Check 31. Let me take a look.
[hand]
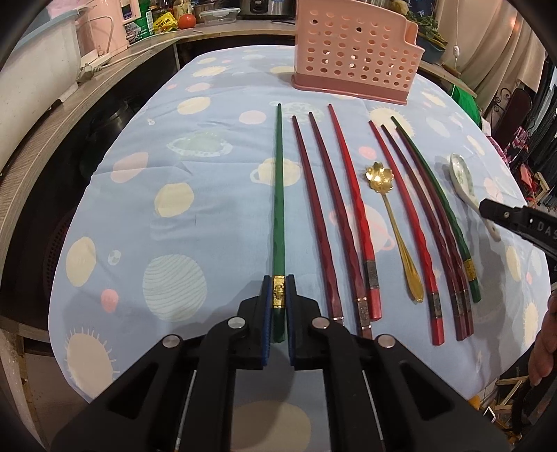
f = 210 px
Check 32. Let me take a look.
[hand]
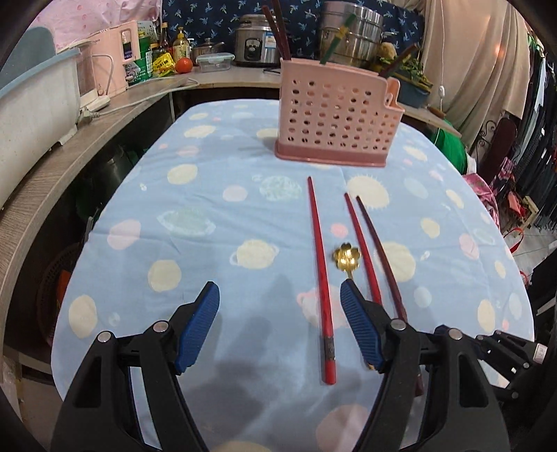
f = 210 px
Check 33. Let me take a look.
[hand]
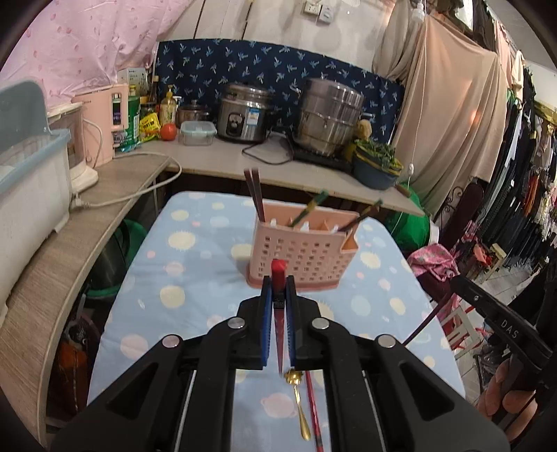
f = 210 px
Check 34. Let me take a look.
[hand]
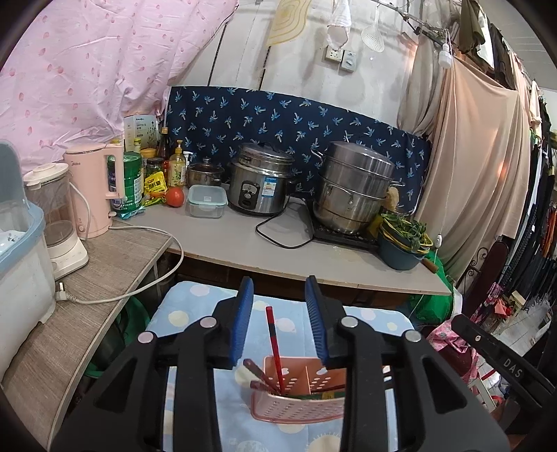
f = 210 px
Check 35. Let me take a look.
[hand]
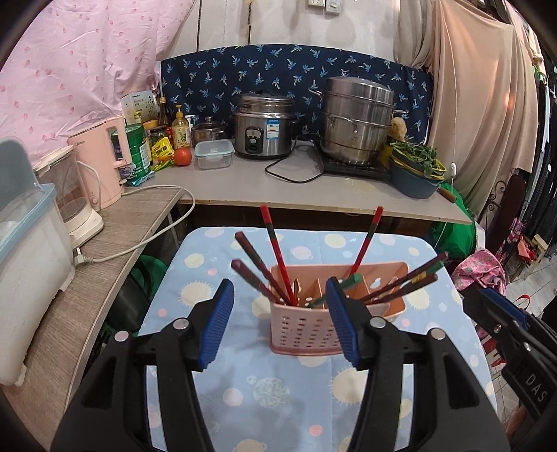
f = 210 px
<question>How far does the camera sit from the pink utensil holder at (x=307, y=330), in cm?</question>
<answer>~23.9 centimeters</answer>
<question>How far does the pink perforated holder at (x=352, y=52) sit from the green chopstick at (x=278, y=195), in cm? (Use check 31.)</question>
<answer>~22.2 centimeters</answer>
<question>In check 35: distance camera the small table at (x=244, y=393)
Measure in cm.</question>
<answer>~23.4 centimeters</answer>
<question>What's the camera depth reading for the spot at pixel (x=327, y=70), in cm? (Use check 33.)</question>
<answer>~90.7 centimeters</answer>
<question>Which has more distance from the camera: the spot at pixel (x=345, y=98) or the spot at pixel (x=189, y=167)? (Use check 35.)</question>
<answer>the spot at pixel (x=189, y=167)</answer>
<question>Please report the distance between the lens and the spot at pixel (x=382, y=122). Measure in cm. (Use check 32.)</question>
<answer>~25.8 centimeters</answer>
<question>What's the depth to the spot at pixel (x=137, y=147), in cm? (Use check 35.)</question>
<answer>~56.7 centimeters</answer>
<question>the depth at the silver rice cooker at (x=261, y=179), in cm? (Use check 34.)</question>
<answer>~77.0 centimeters</answer>
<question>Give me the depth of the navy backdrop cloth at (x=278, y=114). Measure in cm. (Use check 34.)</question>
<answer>~91.8 centimeters</answer>
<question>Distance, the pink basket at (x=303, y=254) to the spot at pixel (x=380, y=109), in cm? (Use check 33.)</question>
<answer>~110.1 centimeters</answer>
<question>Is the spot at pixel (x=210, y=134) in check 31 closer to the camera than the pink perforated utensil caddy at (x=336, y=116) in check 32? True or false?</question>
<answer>true</answer>
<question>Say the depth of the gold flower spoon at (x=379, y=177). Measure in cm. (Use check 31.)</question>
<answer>~16.5 centimeters</answer>
